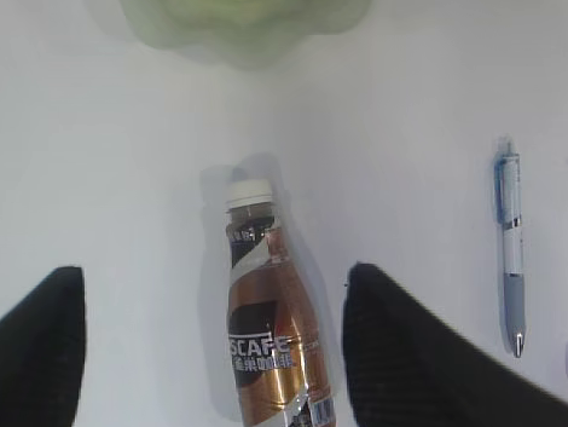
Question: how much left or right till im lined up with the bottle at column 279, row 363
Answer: 4.2 cm right

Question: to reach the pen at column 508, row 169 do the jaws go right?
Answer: yes

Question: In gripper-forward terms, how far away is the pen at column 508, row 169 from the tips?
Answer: 28.8 cm

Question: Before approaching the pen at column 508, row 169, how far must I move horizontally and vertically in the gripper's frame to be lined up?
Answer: 21.0 cm right, 9.1 cm down

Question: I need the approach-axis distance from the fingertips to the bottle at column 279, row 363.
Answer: 18.6 cm

